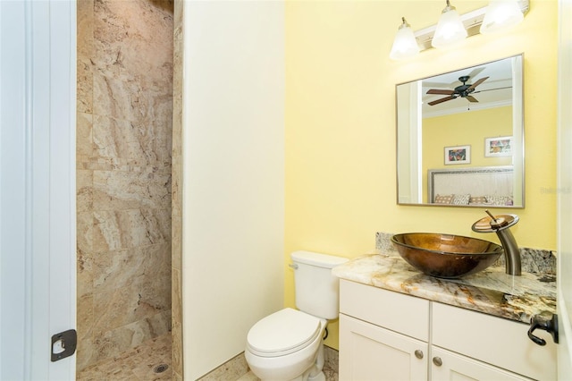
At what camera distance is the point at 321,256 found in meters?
1.86

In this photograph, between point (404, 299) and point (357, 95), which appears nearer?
point (404, 299)

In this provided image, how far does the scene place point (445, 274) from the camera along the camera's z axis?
1110 millimetres

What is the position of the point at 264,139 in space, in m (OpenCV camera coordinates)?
(-0.16, -0.39, 2.05)

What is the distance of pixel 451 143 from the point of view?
4.74ft

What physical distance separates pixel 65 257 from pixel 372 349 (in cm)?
123

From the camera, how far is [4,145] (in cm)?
47

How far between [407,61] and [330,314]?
1.64m

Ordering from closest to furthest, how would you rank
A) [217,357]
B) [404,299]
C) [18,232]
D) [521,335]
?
[18,232]
[521,335]
[404,299]
[217,357]

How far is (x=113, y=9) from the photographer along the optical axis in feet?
6.79

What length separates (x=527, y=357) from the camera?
0.88m

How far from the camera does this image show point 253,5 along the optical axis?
195 centimetres

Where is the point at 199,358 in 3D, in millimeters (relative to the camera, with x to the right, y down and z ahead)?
(-516, 1003, 1594)

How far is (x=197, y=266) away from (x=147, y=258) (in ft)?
3.07

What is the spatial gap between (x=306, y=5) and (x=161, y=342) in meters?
2.98

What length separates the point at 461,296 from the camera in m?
0.99

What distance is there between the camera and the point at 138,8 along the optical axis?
222 cm

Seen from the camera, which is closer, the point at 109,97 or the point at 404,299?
the point at 404,299

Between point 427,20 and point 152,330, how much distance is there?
3.00 meters

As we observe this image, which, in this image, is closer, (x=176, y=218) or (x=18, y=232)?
(x=18, y=232)

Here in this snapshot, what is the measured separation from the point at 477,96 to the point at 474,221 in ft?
2.12

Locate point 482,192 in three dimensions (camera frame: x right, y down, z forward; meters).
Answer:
(1.00, 0.01, 1.35)

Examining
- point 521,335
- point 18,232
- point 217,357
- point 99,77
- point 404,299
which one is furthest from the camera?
point 99,77
